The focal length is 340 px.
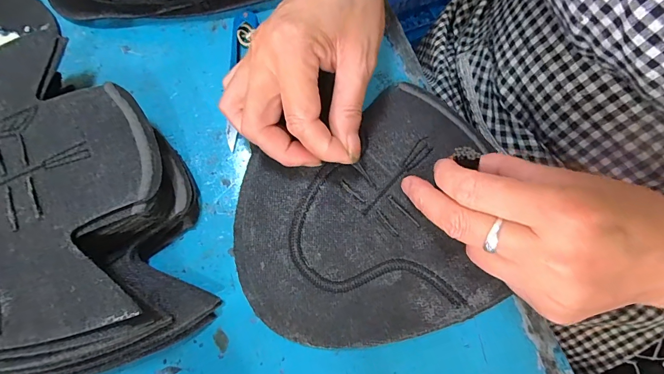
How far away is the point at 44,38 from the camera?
0.751ft

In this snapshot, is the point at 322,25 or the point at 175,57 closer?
the point at 322,25

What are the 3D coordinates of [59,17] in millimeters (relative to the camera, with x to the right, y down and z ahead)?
(-217, -135, 275)

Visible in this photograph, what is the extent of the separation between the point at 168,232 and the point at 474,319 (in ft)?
0.651

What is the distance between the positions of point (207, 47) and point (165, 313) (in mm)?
194

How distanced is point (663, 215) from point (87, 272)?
289 millimetres

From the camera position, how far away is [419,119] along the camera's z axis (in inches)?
9.30

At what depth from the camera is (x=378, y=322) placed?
202 mm

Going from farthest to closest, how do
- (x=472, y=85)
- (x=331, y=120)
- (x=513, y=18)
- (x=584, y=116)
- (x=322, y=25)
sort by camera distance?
(x=472, y=85) > (x=513, y=18) > (x=584, y=116) > (x=331, y=120) > (x=322, y=25)

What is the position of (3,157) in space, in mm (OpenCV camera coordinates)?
(-189, -17, 199)

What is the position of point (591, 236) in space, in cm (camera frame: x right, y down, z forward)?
(11.1, 2.1, 14.7)

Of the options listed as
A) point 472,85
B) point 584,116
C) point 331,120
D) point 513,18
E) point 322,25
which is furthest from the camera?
point 472,85

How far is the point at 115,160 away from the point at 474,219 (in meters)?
0.205

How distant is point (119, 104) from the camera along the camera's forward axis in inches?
8.60

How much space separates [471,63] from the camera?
34.6 cm

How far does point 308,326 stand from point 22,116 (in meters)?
0.213

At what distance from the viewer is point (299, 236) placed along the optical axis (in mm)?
218

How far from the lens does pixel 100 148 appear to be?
20.5 cm

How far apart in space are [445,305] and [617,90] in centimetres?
19.5

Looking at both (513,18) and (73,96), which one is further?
(513,18)

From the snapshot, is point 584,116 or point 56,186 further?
point 584,116

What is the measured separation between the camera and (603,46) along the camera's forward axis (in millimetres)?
206

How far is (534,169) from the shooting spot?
0.188 metres
